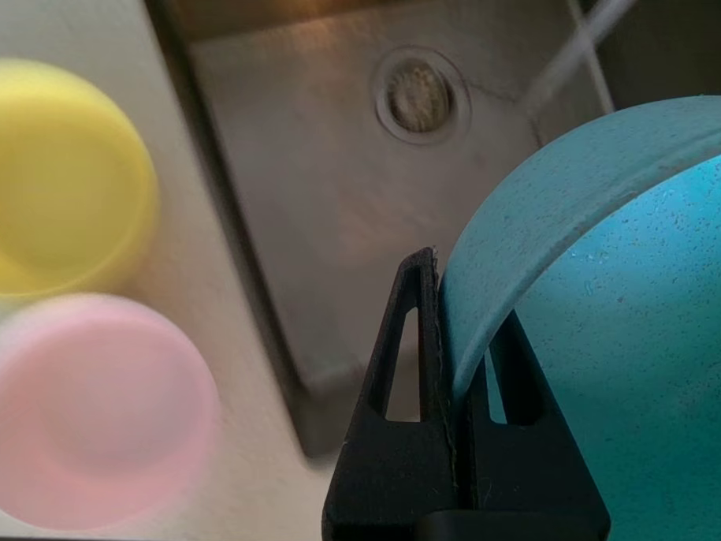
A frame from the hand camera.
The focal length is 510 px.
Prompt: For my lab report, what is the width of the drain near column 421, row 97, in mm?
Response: Somewhere near 119 millimeters.

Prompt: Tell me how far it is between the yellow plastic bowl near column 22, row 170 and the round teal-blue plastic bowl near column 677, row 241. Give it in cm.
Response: They're about 33.6 centimeters apart.

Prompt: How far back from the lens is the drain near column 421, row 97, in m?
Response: Looks like 0.621 meters.

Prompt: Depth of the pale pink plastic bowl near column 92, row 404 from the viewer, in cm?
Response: Close to 29.3 centimeters.

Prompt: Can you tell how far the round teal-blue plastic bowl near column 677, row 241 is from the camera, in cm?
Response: Roughly 14.3 centimeters from the viewpoint.

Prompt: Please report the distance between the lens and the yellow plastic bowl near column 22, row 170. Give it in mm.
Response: Approximately 296 millimeters.

